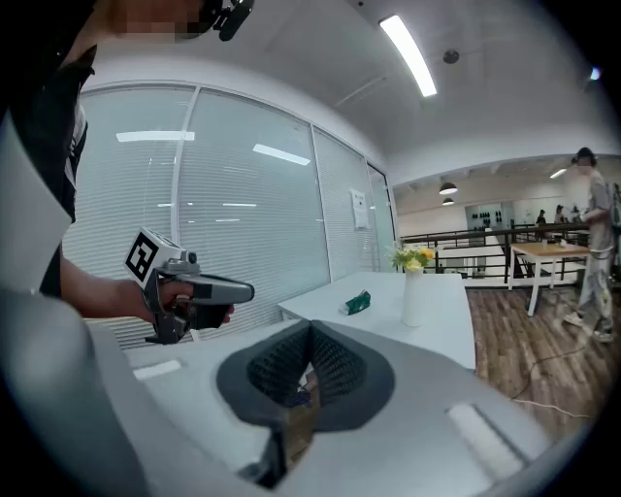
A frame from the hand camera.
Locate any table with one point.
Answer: (441, 314)
